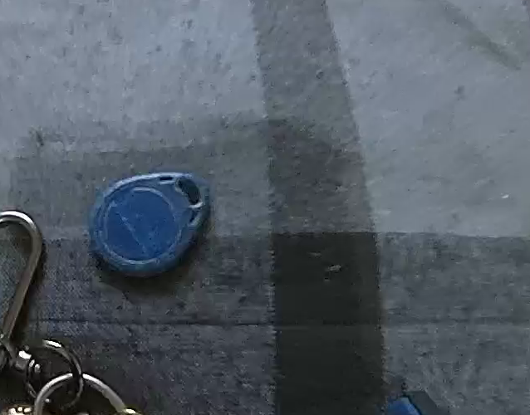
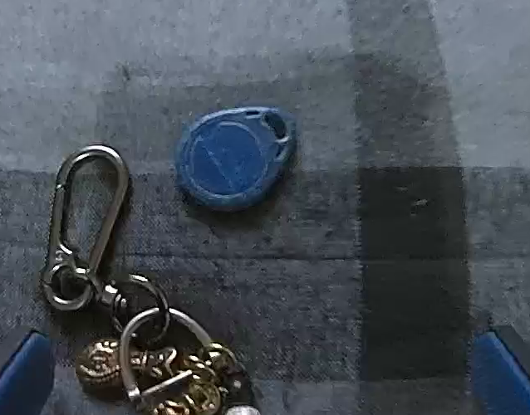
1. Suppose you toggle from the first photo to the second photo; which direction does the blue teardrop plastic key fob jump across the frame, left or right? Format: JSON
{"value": "right"}
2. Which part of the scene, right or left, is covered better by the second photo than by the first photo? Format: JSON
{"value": "left"}
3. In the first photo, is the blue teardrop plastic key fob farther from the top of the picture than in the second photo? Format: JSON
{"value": "yes"}
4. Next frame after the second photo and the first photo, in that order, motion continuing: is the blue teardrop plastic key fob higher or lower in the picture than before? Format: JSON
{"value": "lower"}
